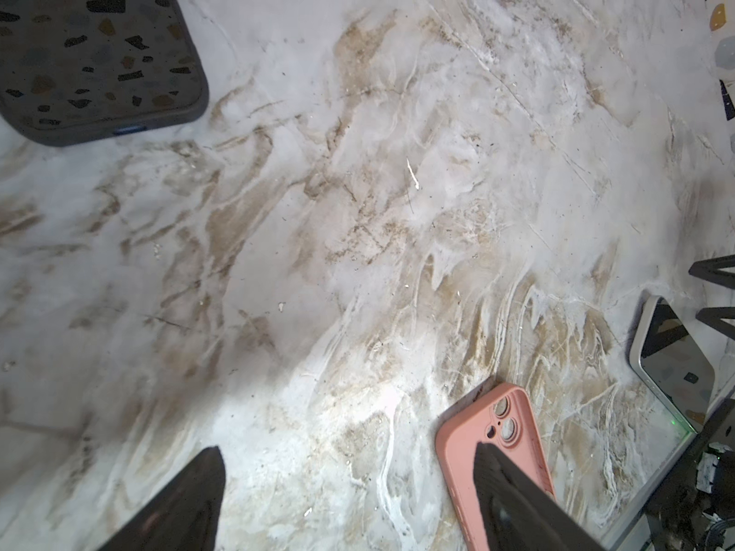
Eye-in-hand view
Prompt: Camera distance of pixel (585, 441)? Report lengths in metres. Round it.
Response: 0.26 m.

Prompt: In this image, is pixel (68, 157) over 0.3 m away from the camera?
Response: No.

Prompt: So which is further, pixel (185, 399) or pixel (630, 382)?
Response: Pixel (630, 382).

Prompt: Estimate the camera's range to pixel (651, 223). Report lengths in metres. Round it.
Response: 0.32 m.

